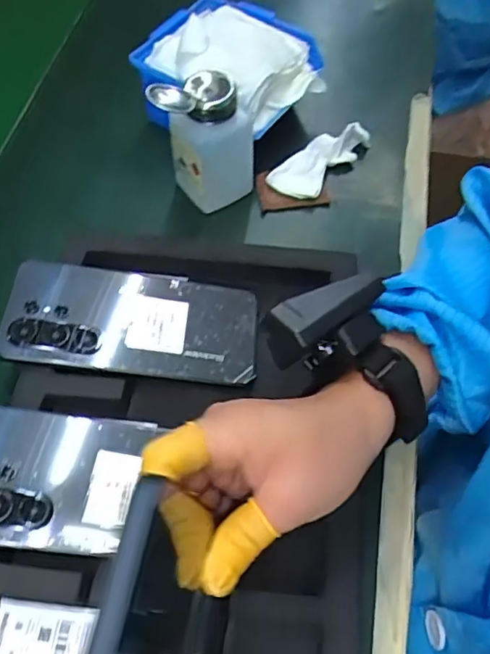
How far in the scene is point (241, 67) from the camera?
46.7 centimetres

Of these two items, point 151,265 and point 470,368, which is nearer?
point 470,368

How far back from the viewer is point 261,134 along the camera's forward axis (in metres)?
0.46

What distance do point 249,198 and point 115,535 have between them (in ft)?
0.96

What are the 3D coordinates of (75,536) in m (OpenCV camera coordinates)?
(-0.095, 0.117, 0.312)

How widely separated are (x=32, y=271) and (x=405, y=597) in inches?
12.57

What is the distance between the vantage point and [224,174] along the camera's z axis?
45.2 centimetres

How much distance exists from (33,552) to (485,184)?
344 millimetres

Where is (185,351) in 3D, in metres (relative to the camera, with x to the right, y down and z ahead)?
(-0.041, 0.017, 0.379)

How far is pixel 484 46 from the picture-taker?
38.88 inches

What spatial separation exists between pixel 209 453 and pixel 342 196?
1.033ft

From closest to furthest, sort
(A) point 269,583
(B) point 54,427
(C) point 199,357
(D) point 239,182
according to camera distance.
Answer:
(A) point 269,583
(B) point 54,427
(C) point 199,357
(D) point 239,182

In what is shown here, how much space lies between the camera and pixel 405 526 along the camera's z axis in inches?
13.85

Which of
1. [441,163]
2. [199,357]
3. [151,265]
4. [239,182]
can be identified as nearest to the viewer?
[199,357]

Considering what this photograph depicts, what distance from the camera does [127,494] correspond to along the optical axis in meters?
0.33

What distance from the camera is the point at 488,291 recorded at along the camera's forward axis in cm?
32.5

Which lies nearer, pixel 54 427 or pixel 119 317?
pixel 54 427

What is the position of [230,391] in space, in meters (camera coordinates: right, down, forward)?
(-0.010, 0.043, 0.372)

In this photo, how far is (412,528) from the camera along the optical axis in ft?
1.15

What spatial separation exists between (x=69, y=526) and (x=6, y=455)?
2.24 inches

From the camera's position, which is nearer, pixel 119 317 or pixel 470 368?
pixel 470 368

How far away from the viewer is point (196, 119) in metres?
0.41

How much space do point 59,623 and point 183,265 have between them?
9.65 inches
